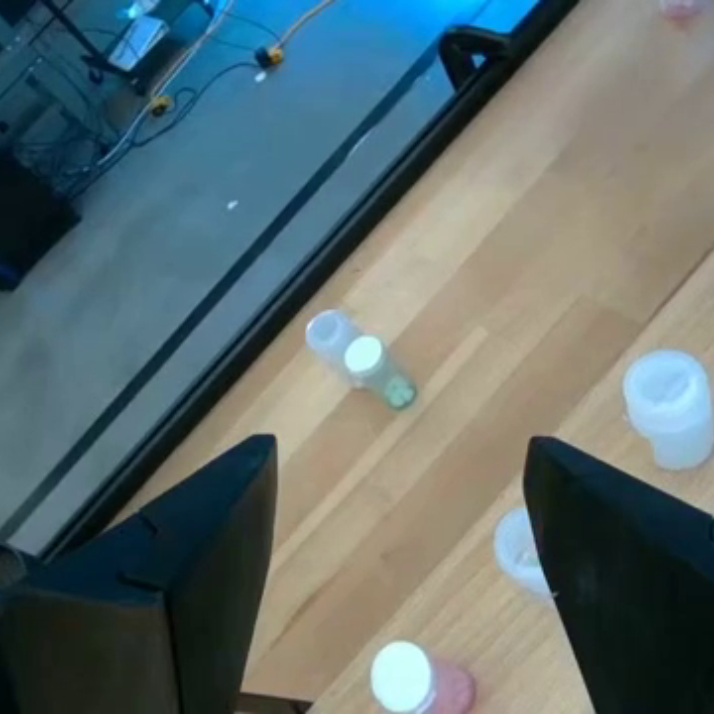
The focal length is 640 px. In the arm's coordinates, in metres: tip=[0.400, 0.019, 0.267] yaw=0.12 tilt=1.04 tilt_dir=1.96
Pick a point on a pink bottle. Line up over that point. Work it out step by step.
Pink bottle: at (419, 683)
Spot straight below the gripper: (601, 705)
Error right in the picture ≈ -0.058 m
Error up in the picture ≈ -0.001 m
Picture right, in the arm's axes = (cos(yaw), sin(yaw)) = (cos(0.12), sin(0.12)) = (0.993, 0.120)
Picture up, in the arm's axes = (-sin(yaw), cos(yaw)) = (-0.120, 0.993)
Move = error right · picture right + error up · picture up = -0.058 · (0.993, 0.120) + (-0.001) · (-0.120, 0.993) = (-0.057, -0.008) m
New position = tip + move = (0.400, 0.019) + (-0.057, -0.008) = (0.343, 0.011) m
Length of the move = √((-0.057)² + (-0.008)²) = 0.058 m
Already lined up (within 0.02 m)? 0.058 ≥ 0.02, so no
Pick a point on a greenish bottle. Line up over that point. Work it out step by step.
Greenish bottle: at (377, 371)
Spot straight below the gripper: (601, 705)
Error right in the picture ≈ -0.088 m
Error up in the picture ≈ 0.192 m
Picture right, in the arm's axes = (cos(yaw), sin(yaw)) = (cos(0.12), sin(0.12)) = (0.993, 0.120)
Picture up, in the arm's axes = (-sin(yaw), cos(yaw)) = (-0.120, 0.993)
Move = error right · picture right + error up · picture up = -0.088 · (0.993, 0.120) + 0.192 · (-0.120, 0.993) = (-0.110, 0.180) m
New position = tip + move = (0.400, 0.019) + (-0.110, 0.180) = (0.290, 0.199) m
Length of the move = √((-0.110)² + 0.180²) = 0.211 m
Already lined up (within 0.02 m)? 0.211 ≥ 0.02, so no
